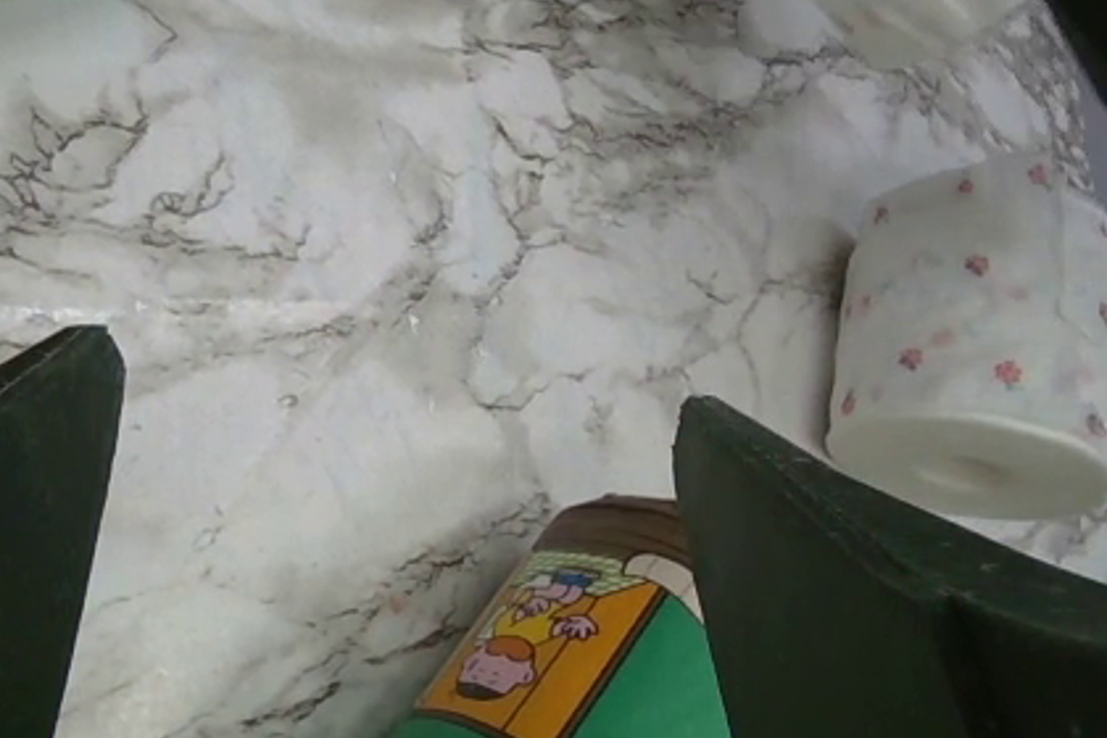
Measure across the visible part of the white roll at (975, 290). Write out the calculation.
Physical span: about 15.0 cm
Endpoints: (975, 167), (975, 515)
Span in the image = 515 - 167 = 348 px
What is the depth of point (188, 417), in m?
0.269
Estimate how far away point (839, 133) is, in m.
0.508
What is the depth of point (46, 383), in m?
0.129
